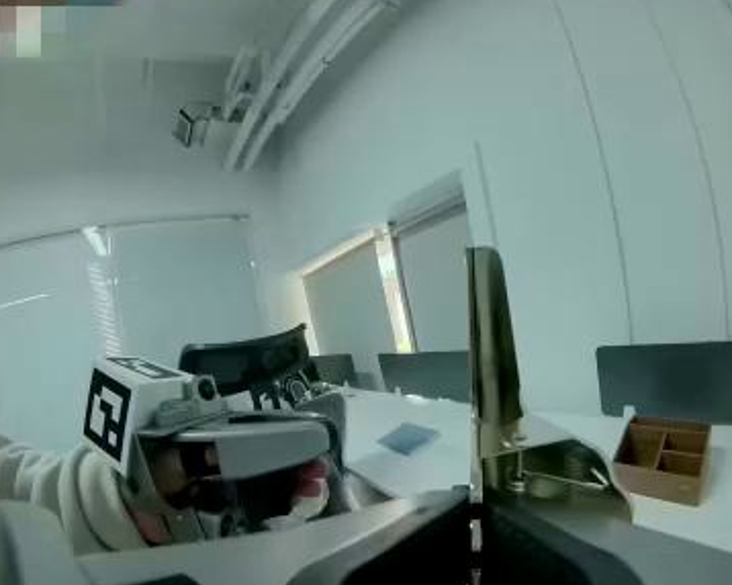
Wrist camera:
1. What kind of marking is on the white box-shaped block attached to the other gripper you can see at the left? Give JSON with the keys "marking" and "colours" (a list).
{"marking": "square fiducial marker", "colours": ["black", "white"]}
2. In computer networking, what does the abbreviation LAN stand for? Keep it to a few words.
Local area network
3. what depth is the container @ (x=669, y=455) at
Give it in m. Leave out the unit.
0.358
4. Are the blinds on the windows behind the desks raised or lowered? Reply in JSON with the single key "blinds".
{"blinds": "lowered"}
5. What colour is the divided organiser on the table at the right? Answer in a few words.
Brown
